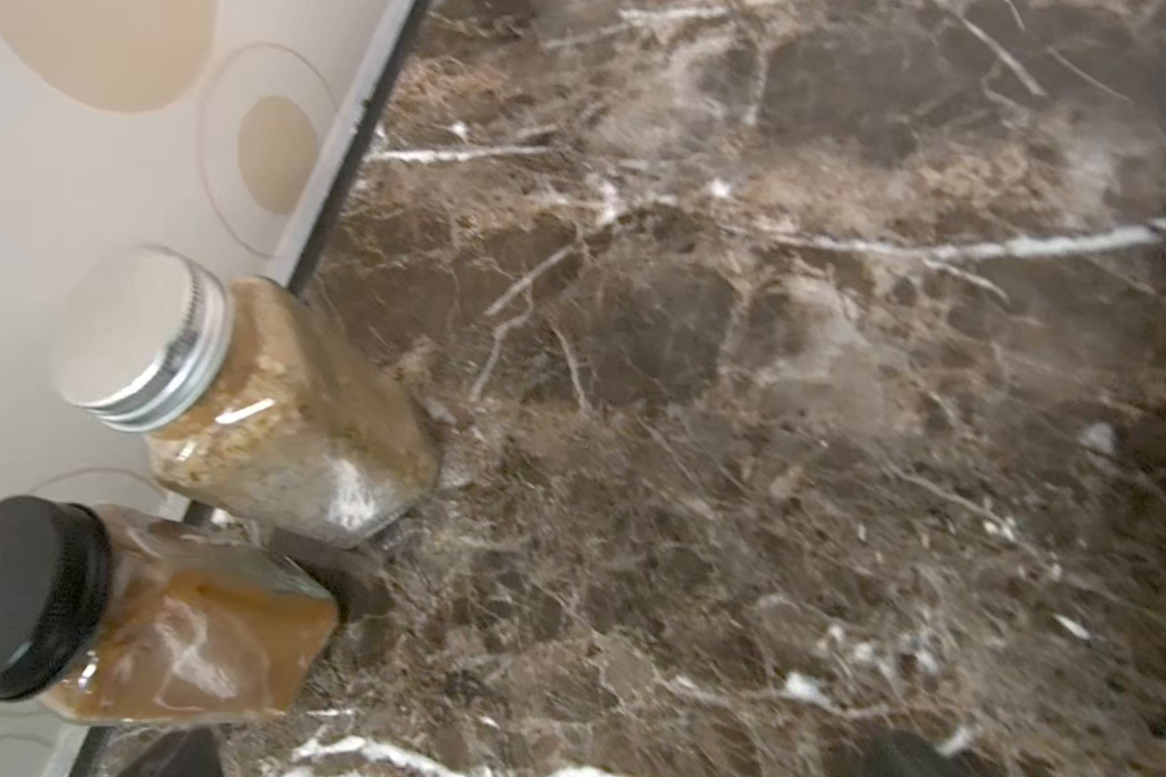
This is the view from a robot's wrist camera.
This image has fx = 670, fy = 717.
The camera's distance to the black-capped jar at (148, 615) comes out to 171 mm.
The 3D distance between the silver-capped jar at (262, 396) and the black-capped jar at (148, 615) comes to 59 mm.
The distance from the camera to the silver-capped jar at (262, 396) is 174 mm.
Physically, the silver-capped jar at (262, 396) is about 120 mm in length.
